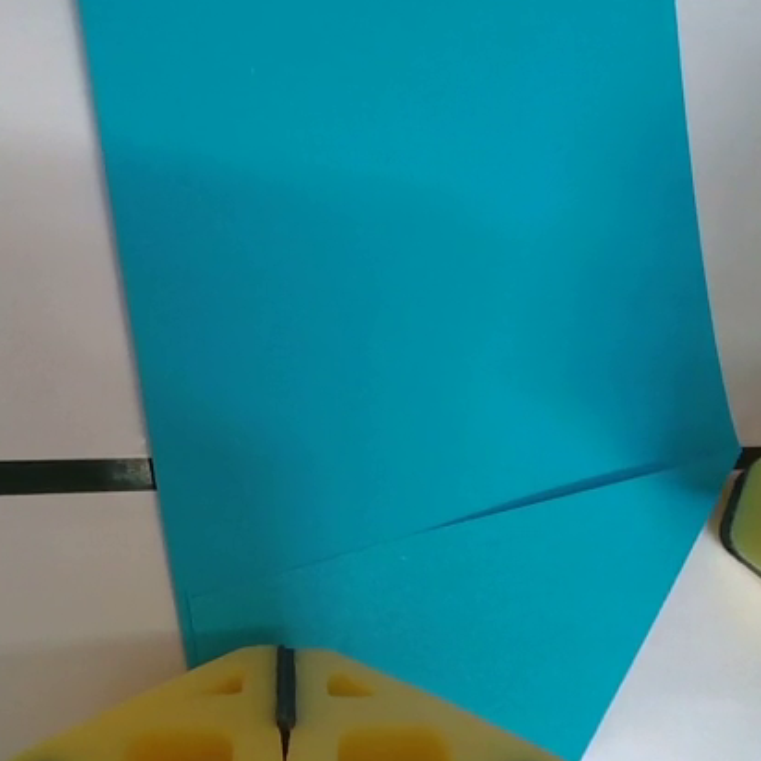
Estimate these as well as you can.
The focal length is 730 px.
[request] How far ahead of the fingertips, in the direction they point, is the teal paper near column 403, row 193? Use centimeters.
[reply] 3.7
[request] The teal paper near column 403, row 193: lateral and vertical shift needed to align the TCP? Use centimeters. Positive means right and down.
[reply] [1.6, -5.5]
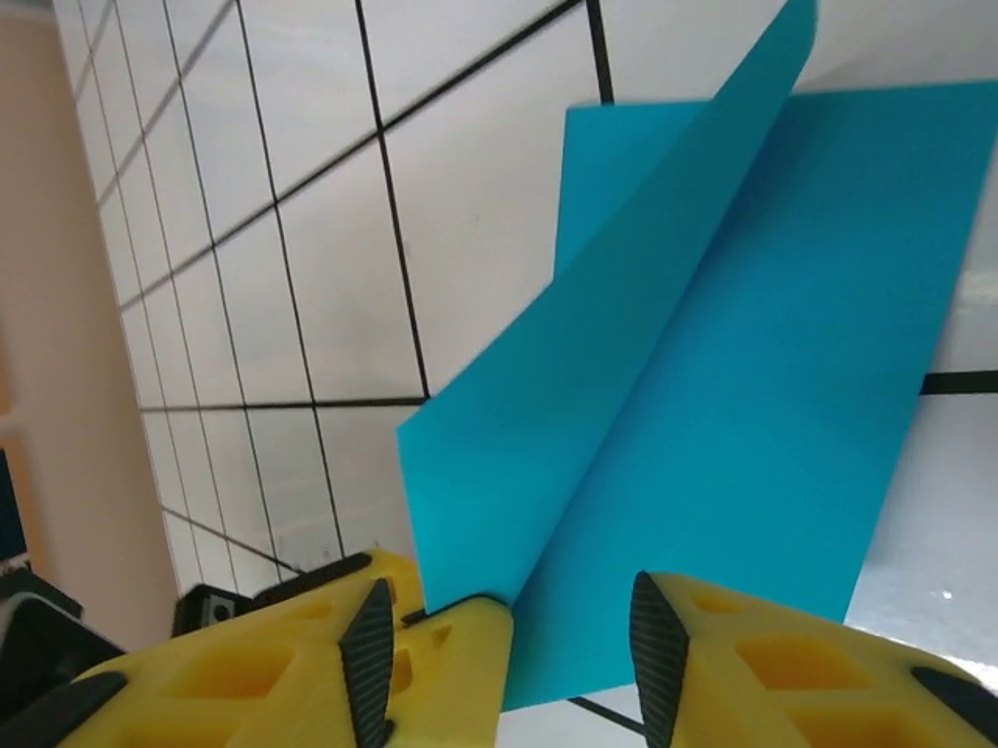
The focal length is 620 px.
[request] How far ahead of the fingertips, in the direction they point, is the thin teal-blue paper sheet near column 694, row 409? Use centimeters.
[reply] 6.1
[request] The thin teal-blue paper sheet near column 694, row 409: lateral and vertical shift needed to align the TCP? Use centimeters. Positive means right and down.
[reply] [4.5, -0.1]
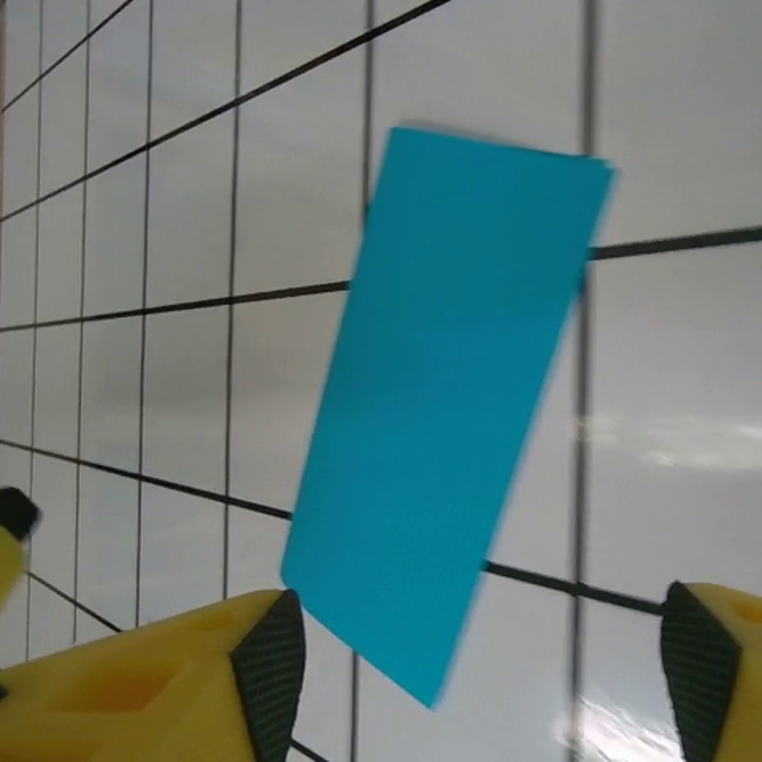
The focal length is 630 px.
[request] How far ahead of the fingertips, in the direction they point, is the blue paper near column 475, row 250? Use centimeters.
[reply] 14.4
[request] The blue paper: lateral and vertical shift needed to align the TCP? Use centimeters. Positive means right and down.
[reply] [-0.1, -1.9]
